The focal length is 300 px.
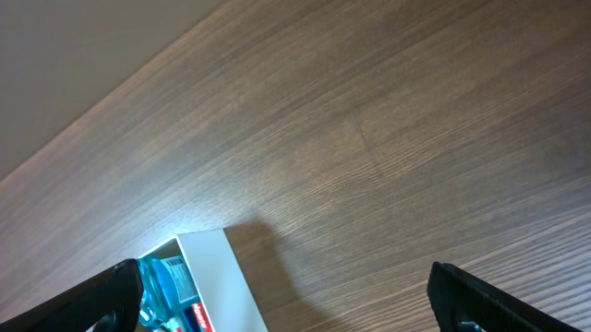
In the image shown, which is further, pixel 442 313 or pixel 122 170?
pixel 122 170

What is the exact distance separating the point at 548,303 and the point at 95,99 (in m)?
0.730

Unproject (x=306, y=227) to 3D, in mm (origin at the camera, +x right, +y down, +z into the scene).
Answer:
(18, 83, 400)

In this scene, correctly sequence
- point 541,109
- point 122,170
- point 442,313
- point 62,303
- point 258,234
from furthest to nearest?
1. point 122,170
2. point 258,234
3. point 541,109
4. point 442,313
5. point 62,303

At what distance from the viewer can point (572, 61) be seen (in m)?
0.326

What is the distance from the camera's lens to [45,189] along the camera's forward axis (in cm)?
58.4

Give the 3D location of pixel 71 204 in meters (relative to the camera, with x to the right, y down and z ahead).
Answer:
(-0.414, 0.074, 0.555)

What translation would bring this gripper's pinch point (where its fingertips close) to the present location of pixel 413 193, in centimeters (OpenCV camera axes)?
(14.6, -0.1, 26.7)

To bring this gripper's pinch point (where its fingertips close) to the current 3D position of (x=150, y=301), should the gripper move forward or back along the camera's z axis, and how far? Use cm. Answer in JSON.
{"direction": "forward", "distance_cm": 23.2}

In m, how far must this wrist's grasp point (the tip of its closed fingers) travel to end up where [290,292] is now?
0.330

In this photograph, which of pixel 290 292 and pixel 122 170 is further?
pixel 122 170

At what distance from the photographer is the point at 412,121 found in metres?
0.373

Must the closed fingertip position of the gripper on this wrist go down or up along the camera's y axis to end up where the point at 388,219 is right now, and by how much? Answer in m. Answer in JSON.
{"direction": "down", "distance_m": 0.033}

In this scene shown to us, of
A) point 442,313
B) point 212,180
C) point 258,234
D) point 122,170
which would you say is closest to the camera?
point 442,313

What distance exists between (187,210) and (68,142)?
31.7 centimetres

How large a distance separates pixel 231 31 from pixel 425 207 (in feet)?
1.282

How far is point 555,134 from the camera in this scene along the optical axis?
0.322 metres

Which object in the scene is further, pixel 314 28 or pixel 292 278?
pixel 314 28

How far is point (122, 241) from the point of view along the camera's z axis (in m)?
0.503

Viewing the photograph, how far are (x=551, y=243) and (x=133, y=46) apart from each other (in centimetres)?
63.1

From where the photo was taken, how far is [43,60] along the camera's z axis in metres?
0.447

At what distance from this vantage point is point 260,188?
0.429m

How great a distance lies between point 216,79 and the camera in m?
0.480

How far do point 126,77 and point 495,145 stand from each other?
590 millimetres

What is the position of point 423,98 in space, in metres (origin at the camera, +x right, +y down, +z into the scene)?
(0.163, -0.083, 0.372)

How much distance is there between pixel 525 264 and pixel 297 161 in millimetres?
284

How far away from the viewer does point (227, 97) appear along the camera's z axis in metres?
0.468
